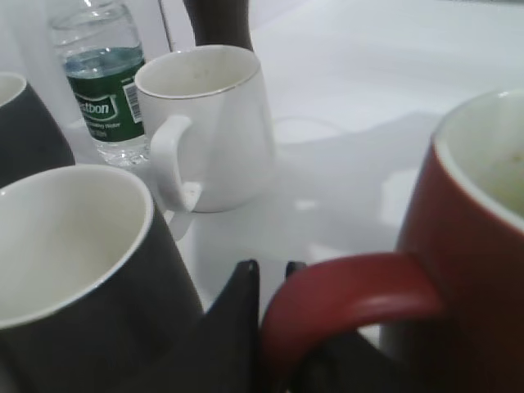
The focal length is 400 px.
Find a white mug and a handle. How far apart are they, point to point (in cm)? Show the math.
White mug: at (202, 98), depth ≈ 22.8 cm
Handle: at (181, 196), depth ≈ 22.9 cm
Offset in the image plane ≈ 5.6 cm
Depth offset = 22.9 - 22.8 = 0.1 cm
Total distance = √(offset in the image plane² + depth offset²) = √(5.6² + 0.1²) = 5.6 cm
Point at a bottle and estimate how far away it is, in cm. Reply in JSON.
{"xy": [95, 37], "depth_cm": 28.1}
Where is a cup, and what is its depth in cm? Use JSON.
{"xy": [446, 294], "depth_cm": 6.8}
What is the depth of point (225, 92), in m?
0.231
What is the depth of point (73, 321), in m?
0.126
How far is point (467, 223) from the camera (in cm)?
6.3
